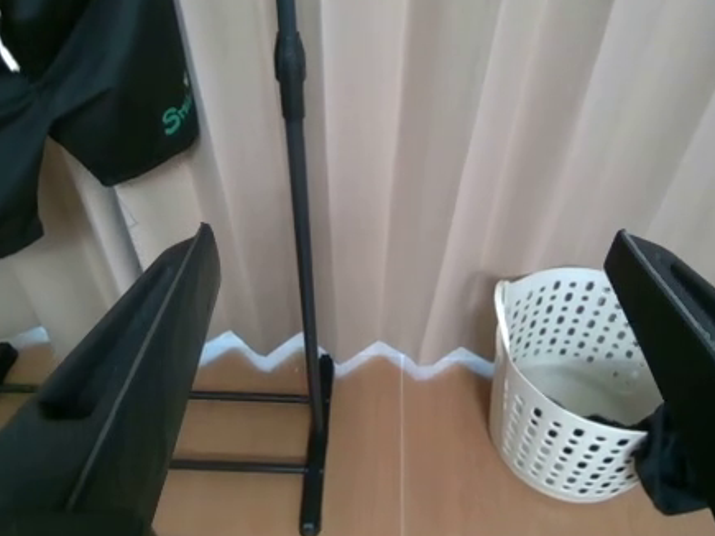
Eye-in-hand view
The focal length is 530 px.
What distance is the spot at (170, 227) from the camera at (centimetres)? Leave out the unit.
103.3
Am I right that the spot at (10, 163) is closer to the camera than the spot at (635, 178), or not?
Yep.
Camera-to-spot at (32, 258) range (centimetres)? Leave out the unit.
107.6
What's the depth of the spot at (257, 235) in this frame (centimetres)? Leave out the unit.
103.3
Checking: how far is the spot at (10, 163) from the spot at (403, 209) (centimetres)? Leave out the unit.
63.0
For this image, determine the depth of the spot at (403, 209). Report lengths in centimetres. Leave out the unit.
101.6
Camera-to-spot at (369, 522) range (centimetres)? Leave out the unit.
102.5
